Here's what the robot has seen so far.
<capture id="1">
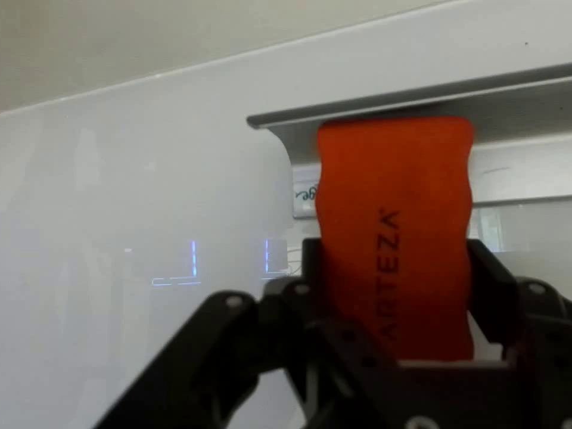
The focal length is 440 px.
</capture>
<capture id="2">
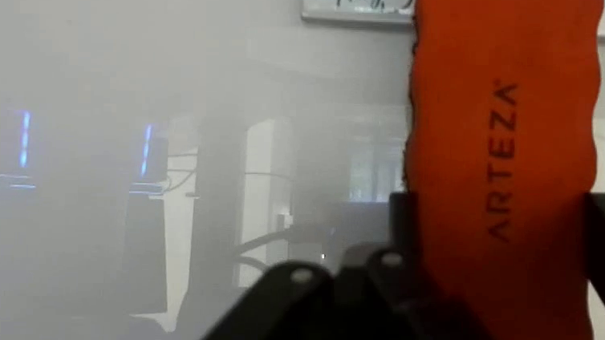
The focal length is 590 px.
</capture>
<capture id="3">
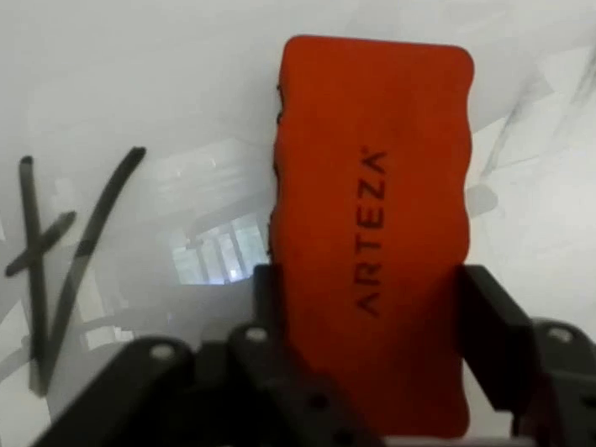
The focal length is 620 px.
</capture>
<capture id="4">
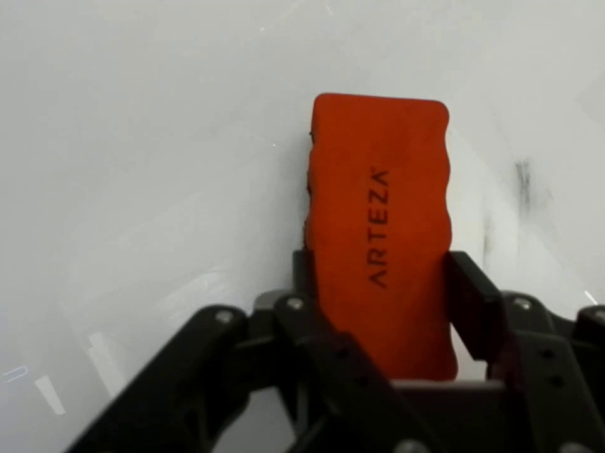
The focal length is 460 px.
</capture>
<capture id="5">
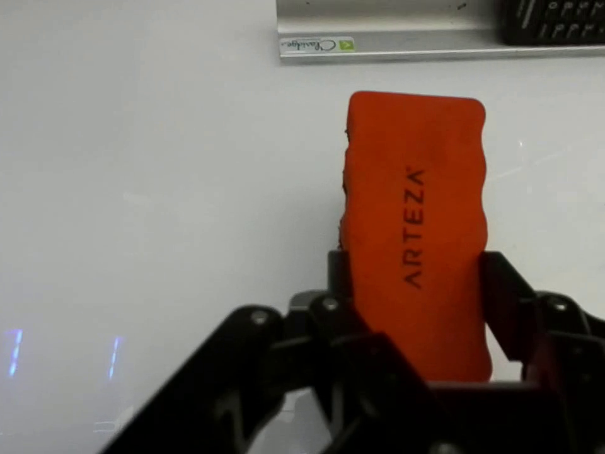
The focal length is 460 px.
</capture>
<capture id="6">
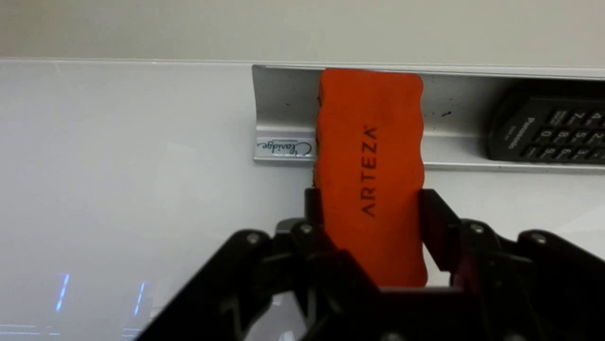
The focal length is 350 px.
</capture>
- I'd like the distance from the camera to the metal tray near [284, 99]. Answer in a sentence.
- The distance from the camera to the metal tray near [284, 99] is 216 mm.
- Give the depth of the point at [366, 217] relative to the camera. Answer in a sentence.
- From the look of it, the point at [366, 217] is 159 mm from the camera.
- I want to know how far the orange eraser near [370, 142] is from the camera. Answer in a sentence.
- The orange eraser near [370, 142] lies at roughly 168 mm from the camera.
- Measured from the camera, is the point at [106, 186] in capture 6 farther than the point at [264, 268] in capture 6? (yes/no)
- yes
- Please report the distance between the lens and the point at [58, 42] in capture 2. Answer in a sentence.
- The range from the camera to the point at [58, 42] in capture 2 is 226 mm.
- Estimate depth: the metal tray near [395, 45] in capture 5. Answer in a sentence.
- The metal tray near [395, 45] in capture 5 is at a depth of 310 mm.
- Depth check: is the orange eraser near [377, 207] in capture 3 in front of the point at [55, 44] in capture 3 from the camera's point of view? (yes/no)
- yes
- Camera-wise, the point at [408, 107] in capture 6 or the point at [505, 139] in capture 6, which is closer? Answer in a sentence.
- Of the point at [408, 107] in capture 6 and the point at [505, 139] in capture 6, the camera is closer to the point at [408, 107] in capture 6.
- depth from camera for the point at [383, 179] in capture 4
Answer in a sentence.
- The depth of the point at [383, 179] in capture 4 is 170 mm.
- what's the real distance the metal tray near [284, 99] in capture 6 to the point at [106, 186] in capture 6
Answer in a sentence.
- From the metal tray near [284, 99] in capture 6 to the point at [106, 186] in capture 6 it is 126 mm.
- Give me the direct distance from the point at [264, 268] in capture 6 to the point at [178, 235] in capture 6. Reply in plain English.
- Straight-line distance, the point at [264, 268] in capture 6 to the point at [178, 235] in capture 6: 117 mm.
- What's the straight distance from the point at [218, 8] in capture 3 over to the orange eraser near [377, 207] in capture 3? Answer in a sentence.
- Taking depth into account, the point at [218, 8] in capture 3 and the orange eraser near [377, 207] in capture 3 are 89 mm apart.
